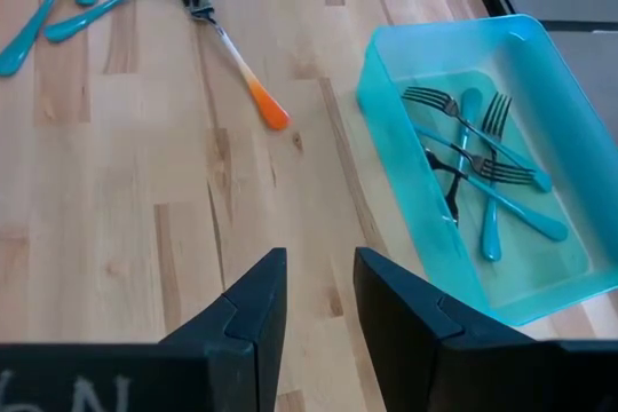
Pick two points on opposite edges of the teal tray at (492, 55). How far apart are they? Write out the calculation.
True span ≈ 19.5 cm
Opposite edges: (396, 199), (598, 120)
Apparent span = sqrt((598 - 396)^2 + (199 - 120)^2) = 217 px
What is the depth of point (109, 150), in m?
0.302
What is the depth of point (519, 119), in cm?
38.9
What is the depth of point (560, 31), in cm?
180.8
